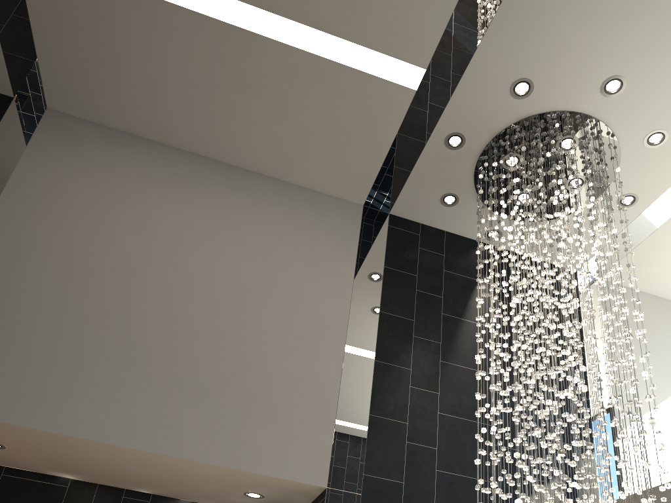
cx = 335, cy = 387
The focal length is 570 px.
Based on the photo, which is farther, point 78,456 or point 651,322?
point 651,322

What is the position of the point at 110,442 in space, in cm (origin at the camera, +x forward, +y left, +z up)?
(429, 171, -42)

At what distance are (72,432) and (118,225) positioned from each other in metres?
1.99

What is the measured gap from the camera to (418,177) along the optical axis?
5635 mm

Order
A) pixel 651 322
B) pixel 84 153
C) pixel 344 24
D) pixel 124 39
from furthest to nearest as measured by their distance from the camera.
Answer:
pixel 651 322
pixel 84 153
pixel 124 39
pixel 344 24

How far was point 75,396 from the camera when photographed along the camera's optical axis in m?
4.36

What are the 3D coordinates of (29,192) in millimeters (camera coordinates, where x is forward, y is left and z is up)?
(4982, 2701, 1720)

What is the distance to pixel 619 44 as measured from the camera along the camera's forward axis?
14.1 ft

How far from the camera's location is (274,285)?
17.4 feet

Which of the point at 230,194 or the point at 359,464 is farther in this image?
the point at 230,194

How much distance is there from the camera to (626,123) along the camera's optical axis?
4855mm

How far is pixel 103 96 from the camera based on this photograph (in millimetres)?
5231

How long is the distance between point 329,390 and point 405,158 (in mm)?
2389

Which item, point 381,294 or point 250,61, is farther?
point 381,294

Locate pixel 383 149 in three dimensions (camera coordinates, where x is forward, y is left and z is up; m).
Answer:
(5.39, -0.45, 2.27)

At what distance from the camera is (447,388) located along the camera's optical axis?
537 cm

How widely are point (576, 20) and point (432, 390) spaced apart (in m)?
3.09

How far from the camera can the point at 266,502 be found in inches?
206

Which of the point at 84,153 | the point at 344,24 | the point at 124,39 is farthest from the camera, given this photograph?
the point at 84,153

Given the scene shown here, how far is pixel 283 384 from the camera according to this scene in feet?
16.1

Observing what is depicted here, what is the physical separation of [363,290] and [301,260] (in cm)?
67

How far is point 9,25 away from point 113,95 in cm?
90

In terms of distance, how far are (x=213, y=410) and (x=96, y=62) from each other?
3.24 metres
